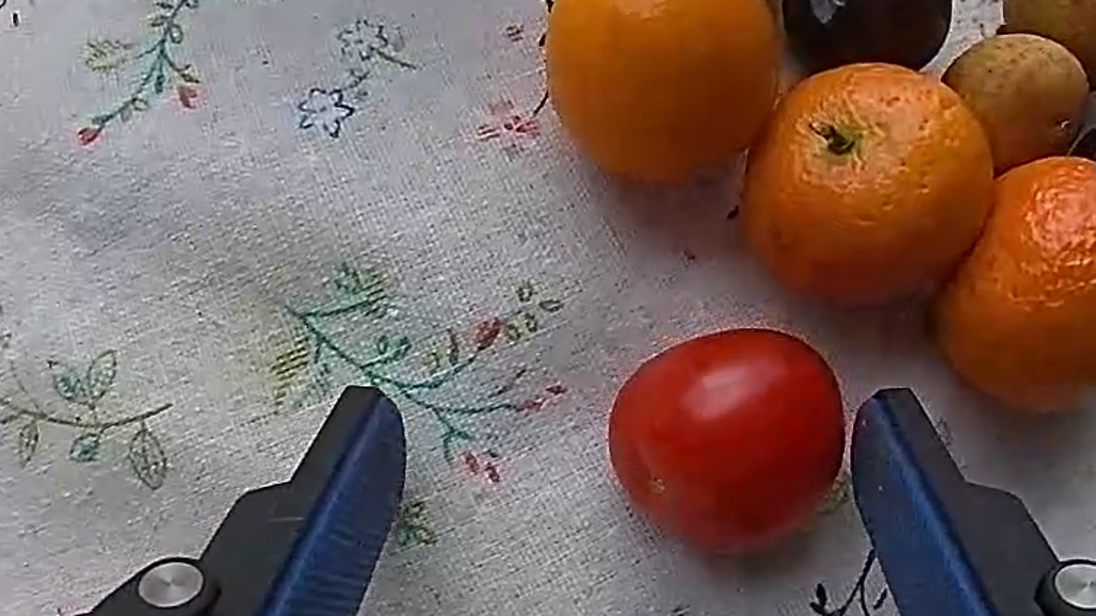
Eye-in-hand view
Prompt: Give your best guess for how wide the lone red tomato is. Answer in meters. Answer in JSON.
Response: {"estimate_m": 0.033}

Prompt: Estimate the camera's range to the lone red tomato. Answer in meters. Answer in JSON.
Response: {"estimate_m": 0.113}

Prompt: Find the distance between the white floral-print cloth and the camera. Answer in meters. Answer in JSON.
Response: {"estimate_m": 0.138}

